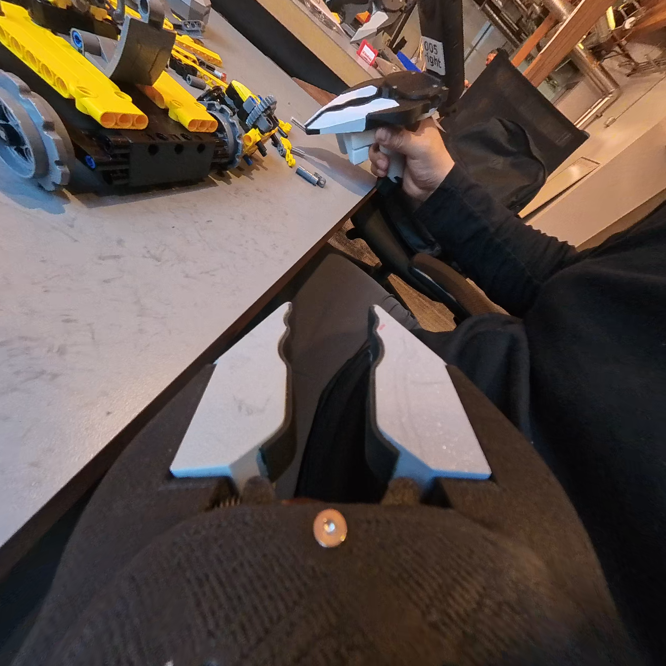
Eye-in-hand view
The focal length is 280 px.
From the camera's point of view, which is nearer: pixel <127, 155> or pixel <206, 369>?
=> That would be pixel <206, 369>.
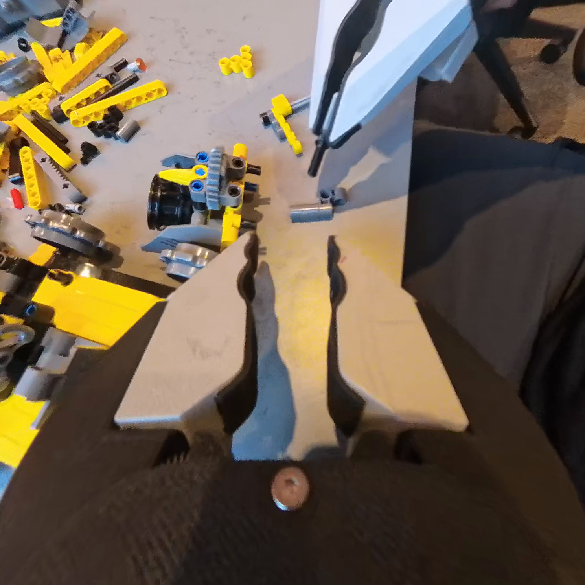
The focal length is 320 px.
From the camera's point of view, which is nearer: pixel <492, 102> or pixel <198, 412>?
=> That would be pixel <198, 412>.
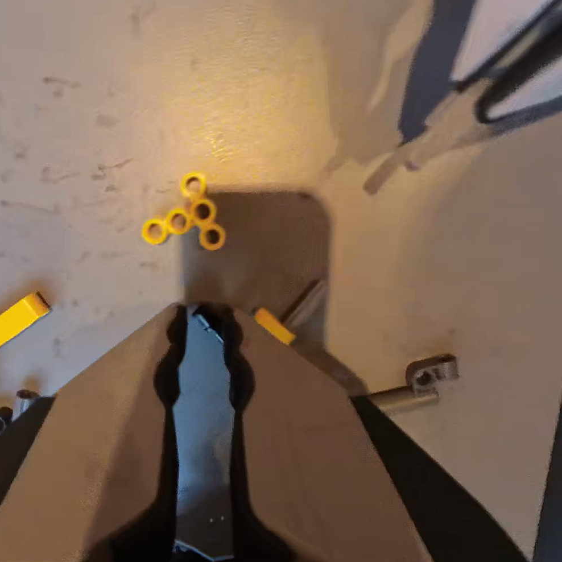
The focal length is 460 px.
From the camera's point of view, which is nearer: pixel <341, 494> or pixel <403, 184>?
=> That would be pixel <341, 494>.
